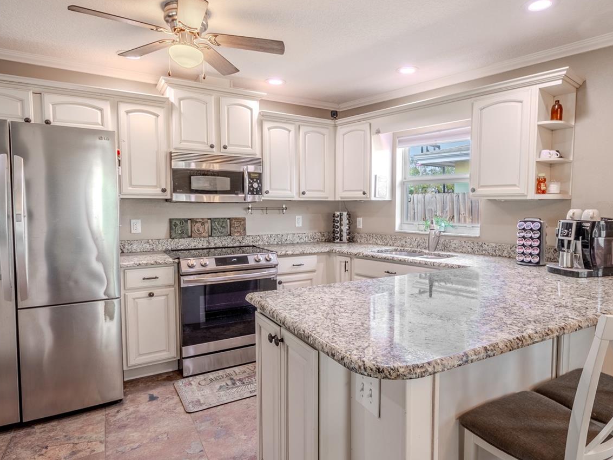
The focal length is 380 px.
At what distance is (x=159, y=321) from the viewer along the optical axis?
117 inches

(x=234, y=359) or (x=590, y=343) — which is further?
(x=234, y=359)

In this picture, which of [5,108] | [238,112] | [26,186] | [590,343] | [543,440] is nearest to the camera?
[543,440]

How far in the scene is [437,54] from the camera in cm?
281

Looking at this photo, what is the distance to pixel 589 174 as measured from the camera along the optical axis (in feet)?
8.30

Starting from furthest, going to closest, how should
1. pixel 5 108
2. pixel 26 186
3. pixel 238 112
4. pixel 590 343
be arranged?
pixel 238 112 > pixel 5 108 > pixel 26 186 > pixel 590 343

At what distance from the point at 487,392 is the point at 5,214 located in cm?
252

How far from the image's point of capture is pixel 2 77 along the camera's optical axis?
265 centimetres

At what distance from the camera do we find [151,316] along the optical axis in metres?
2.93

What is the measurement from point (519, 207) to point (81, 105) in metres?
3.45

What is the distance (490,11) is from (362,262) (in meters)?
2.07

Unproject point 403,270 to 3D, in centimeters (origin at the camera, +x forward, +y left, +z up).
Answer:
(300, -77, -32)

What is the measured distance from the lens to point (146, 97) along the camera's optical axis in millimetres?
3084

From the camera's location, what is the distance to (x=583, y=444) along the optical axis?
0.99m

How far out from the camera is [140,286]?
288 centimetres

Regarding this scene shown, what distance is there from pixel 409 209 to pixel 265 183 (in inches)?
58.5

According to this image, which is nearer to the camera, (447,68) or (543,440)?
(543,440)

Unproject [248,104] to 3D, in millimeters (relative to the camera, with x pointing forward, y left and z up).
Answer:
(3488, 527, 1155)

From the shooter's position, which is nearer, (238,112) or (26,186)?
(26,186)

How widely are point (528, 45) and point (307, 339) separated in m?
2.67

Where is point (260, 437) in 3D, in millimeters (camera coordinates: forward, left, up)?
(1716, 201, -919)

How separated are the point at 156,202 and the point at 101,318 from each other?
1260mm

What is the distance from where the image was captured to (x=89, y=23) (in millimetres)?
2383
